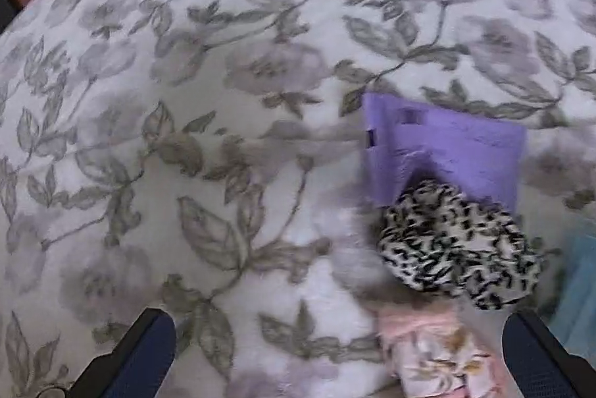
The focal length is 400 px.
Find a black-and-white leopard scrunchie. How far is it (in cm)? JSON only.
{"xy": [442, 241], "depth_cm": 19.1}
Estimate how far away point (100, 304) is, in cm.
21.5
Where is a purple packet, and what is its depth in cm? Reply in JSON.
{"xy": [412, 140], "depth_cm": 20.7}
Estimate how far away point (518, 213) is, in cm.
23.2
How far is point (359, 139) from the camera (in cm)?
25.3
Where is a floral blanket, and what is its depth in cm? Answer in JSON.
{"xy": [157, 137], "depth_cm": 25.1}
